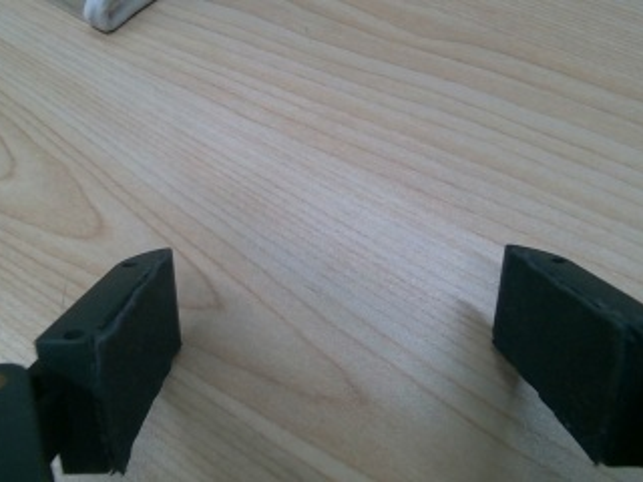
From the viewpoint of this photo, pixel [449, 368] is 0.102 m away.
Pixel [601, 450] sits 0.066 m from the camera.
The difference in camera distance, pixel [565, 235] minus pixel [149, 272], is 0.045 m.
